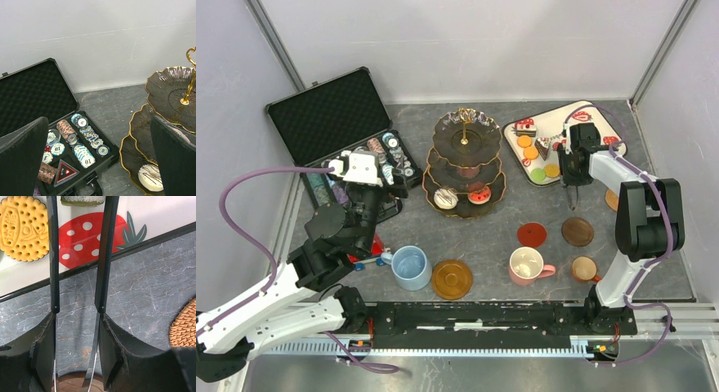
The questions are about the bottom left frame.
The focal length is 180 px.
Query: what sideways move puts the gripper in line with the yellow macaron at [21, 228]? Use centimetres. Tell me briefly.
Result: Roughly 4.3 cm left.
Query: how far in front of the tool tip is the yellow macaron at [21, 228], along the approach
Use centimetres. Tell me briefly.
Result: 4.3 cm more.
